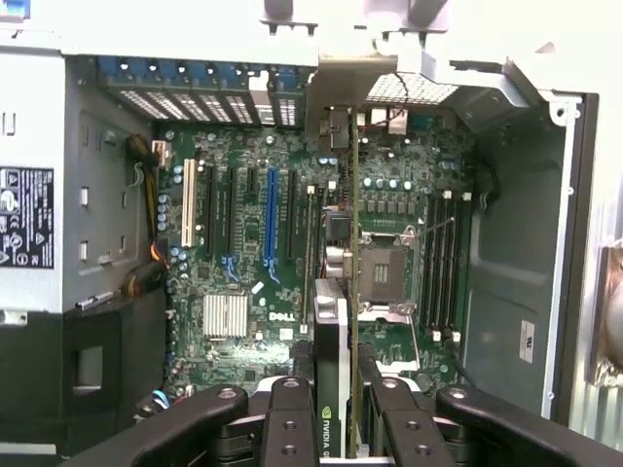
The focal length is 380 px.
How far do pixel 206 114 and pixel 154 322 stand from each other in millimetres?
195

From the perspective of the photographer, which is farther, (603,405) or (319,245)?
(603,405)

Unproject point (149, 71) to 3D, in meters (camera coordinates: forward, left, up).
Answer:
(0.270, 0.114, 0.119)

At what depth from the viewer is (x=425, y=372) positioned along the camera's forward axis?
1.327 feet

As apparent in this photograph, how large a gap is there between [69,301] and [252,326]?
0.181m

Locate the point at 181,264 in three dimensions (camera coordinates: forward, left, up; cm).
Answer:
(39.0, 13.1, -2.6)

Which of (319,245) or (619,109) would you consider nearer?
(619,109)

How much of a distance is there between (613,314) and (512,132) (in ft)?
0.869

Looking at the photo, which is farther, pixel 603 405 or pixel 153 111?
pixel 603 405

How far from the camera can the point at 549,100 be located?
0.247 metres

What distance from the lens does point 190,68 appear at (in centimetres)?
26.4

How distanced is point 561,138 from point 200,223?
12.40 inches

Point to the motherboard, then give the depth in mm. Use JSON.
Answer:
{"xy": [244, 253], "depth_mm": 392}

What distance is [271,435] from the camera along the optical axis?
0.080 m

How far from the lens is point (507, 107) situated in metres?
0.273

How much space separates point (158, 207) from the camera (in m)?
0.382

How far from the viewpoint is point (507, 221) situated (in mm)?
336

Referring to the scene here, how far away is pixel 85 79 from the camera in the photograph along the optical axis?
10.23 inches
